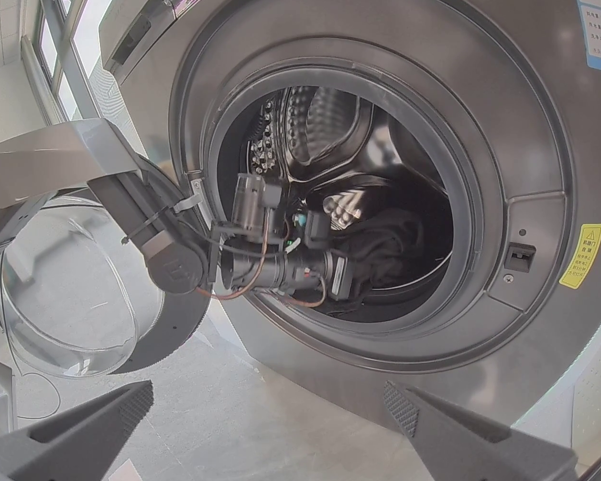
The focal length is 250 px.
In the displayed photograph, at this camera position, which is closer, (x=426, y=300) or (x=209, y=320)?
(x=426, y=300)

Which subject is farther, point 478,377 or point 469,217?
point 478,377

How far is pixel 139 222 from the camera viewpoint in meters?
0.187

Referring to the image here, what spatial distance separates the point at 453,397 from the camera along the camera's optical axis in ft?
0.889

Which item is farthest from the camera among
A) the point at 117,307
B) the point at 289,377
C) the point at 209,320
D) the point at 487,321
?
the point at 209,320

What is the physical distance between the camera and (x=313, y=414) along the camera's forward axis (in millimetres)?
491

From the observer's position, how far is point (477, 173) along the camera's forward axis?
0.501ft

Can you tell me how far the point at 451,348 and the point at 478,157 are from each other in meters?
0.201

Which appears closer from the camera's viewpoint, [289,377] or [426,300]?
[426,300]

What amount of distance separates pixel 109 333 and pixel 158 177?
9.06 inches

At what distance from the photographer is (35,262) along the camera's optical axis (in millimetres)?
213

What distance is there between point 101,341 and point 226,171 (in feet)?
0.963

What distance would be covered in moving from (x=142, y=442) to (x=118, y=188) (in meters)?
0.690

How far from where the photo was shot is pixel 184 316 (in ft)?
1.292

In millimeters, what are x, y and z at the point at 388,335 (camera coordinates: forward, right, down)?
(289, 111, 114)

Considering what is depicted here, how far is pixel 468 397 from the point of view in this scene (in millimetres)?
253

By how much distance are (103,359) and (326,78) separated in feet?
1.395

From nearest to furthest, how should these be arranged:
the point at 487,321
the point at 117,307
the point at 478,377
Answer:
the point at 487,321, the point at 478,377, the point at 117,307

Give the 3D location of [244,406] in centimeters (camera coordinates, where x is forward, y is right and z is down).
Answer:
(53.0, -13.1, 41.3)

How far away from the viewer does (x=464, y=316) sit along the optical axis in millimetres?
215

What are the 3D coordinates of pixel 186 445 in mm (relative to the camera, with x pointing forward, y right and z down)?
(445, -262, 499)

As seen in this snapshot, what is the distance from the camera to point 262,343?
52.8cm

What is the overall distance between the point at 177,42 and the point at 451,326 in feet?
1.329
